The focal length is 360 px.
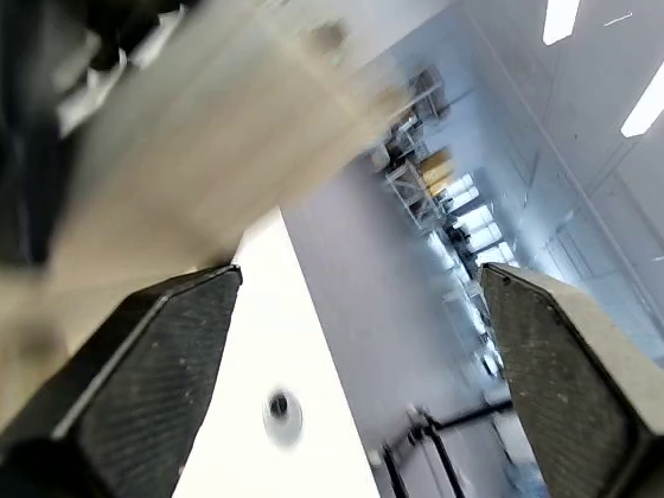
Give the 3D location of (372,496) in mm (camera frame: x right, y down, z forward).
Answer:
(47, 287, 411)

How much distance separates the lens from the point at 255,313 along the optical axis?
40.9 cm

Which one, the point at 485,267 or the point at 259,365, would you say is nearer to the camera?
the point at 485,267

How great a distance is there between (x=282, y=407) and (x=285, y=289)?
167mm

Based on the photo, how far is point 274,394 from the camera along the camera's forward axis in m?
0.36

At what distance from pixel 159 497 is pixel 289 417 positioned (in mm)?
322

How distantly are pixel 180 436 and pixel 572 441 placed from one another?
72mm

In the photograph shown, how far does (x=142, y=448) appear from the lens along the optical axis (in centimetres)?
6.2

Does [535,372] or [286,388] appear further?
[286,388]

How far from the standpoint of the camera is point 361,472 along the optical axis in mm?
418

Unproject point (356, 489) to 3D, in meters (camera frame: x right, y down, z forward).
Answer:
(0.027, 0.265, 0.393)

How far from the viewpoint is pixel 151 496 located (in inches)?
2.55

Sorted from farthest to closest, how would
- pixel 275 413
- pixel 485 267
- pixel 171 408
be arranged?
pixel 275 413
pixel 485 267
pixel 171 408

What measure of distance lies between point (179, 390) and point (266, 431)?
11.54 inches

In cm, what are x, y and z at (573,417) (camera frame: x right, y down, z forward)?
(4.1, 2.9, 5.8)

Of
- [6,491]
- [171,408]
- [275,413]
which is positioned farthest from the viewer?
[275,413]

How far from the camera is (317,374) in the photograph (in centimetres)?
45.0

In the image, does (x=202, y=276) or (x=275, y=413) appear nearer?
(x=202, y=276)

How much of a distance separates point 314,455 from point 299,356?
0.11 metres

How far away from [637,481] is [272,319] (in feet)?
1.32

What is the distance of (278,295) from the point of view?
47.1cm

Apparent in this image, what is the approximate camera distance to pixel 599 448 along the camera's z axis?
5.3 cm

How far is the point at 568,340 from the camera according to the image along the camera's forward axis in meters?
0.06
